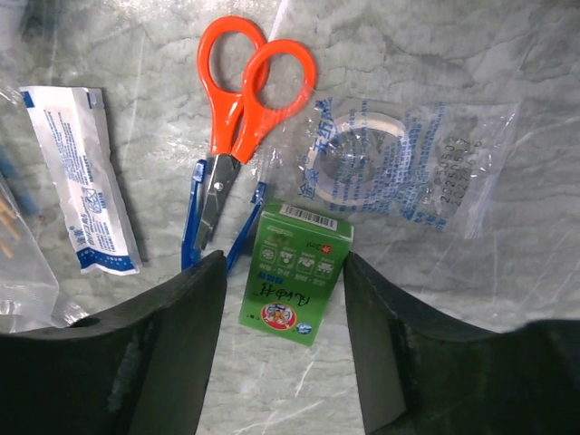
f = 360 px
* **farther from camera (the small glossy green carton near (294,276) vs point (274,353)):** point (274,353)
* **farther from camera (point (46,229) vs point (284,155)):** point (46,229)
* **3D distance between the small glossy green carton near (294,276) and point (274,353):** 7 cm
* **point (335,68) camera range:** 12 cm
